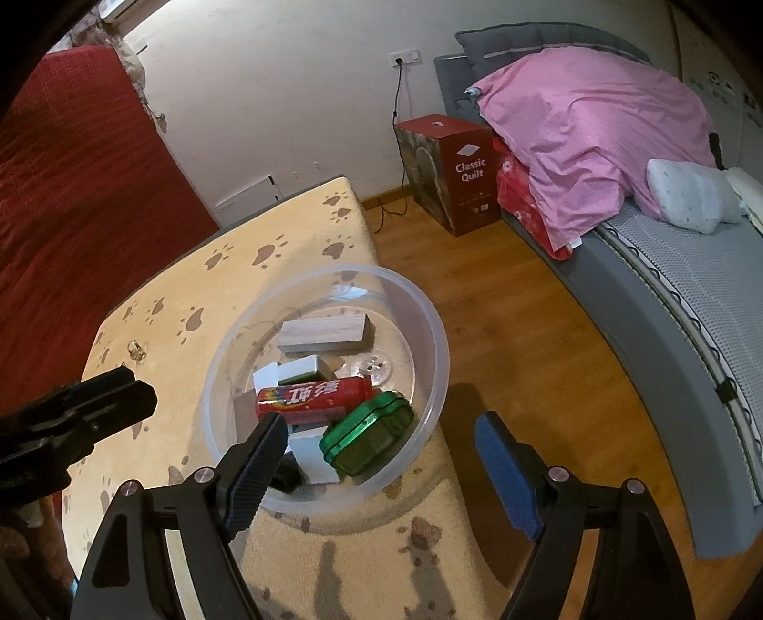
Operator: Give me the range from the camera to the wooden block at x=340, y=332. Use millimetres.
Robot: The wooden block at x=340, y=332 sits about 262 millimetres away.
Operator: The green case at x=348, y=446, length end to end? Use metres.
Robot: Somewhere around 0.066 metres.
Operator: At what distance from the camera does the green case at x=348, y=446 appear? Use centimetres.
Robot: Depth: 17.4 centimetres.
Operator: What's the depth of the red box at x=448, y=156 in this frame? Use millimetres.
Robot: About 1050 millimetres.
